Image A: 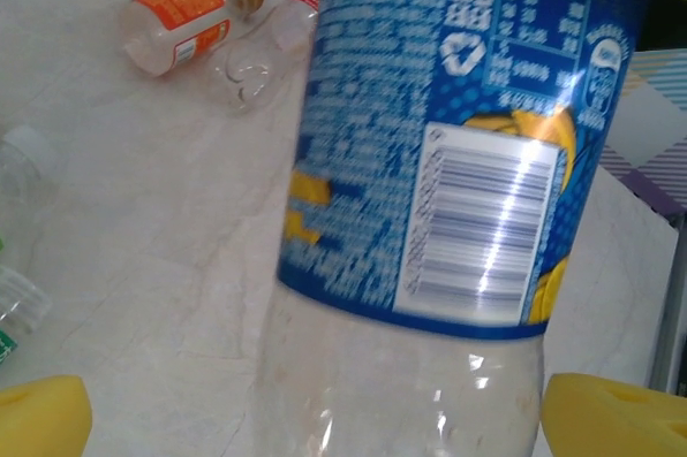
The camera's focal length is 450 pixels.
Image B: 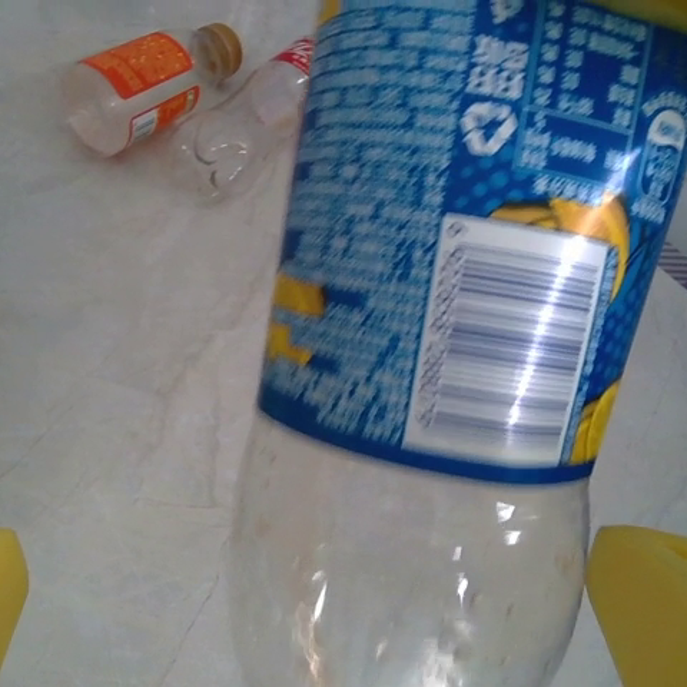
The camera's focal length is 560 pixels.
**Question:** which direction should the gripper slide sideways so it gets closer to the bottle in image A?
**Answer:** Left.

